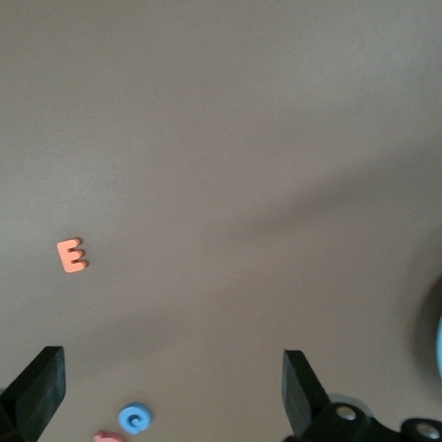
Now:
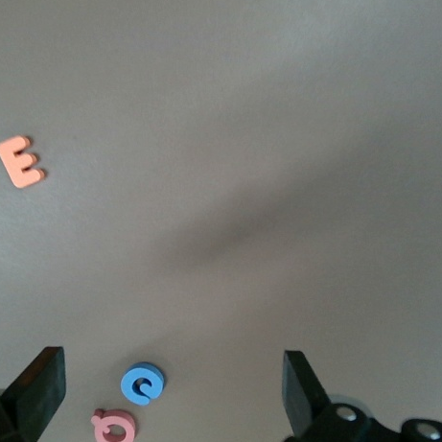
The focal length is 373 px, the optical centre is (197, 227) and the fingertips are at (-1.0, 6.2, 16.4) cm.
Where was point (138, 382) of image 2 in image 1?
[131, 417]
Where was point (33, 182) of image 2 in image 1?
[79, 269]
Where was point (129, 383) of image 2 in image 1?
[124, 417]
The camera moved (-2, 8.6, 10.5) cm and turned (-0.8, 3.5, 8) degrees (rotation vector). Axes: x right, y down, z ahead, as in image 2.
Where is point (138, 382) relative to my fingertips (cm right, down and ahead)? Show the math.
Match in image 1: (131, 417)
Lens distortion: small
Corrected for the turn = (131, 417) rotated by (0.8, -3.5, -8) degrees = (135, 421)
Shift in y = 421 - 382 = 39 px
Pixels from centre = 421 - 227 = 194 px
Depth = (focal length * move down - pixels from centre * move ahead) / shift = (373 * 8.6 - 194 * 10.5) / 39 = (3207.8 - 2037) / 39 = 1170.8 / 39 = 30.0 cm
Right of the camera = (x - centre x) * depth / focal length = (138 - 197) * 30.0 / 373 = -4.7 cm
Down from the camera = (y - centre y) * depth / focal length = (382 - 227) * 30.0 / 373 = 12.5 cm
Offset = (right, down, depth) - fingertips = (-4.7, 12.5, 30.0) - (-1.0, 6.2, 16.4) = (-3.7, 6.3, 13.6) cm
If I closed now, would that point be between the fingertips? no
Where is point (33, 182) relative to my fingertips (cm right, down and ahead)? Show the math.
Match in image 1: (79, 269)
Lens distortion: small
Corrected for the turn = (79, 269) rotated by (0.8, -3.5, -8) degrees = (61, 282)
Shift in y = 282 - 182 = 100 px
Pixels from centre = 282 - 227 = 55 px
Depth = (focal length * move down - pixels from centre * move ahead) / shift = (373 * 8.6 - 55 * 10.5) / 100 = (3207.8 - 577.5) / 100 = 2630.3 / 100 = 26.3 cm
Right of the camera = (x - centre x) * depth / focal length = (33 - 197) * 26.3 / 373 = -11.6 cm
Down from the camera = (y - centre y) * depth / focal length = (182 - 227) * 26.3 / 373 = -3.2 cm
Offset = (right, down, depth) - fingertips = (-11.6, -3.2, 26.3) - (-1.0, 6.2, 16.4) = (-10.6, -9.4, 9.9) cm
If I closed now, would that point be between the fingertips? no
